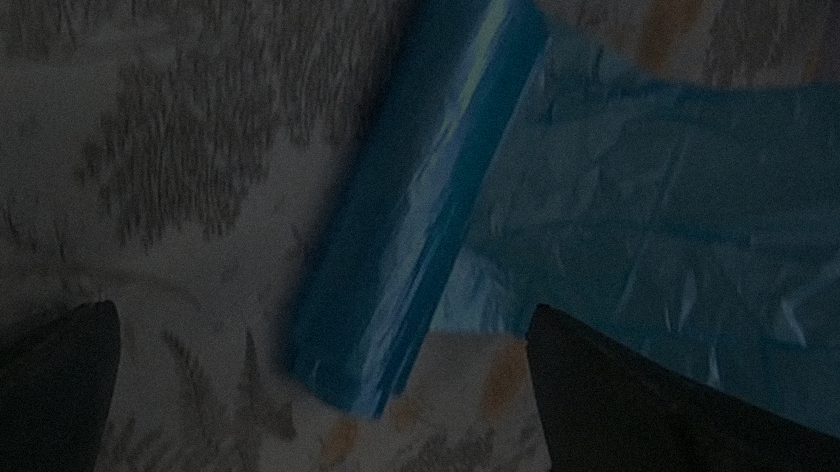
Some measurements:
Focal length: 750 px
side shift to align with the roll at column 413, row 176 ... Right by 0.9 in
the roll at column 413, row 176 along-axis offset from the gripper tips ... 2.3 in
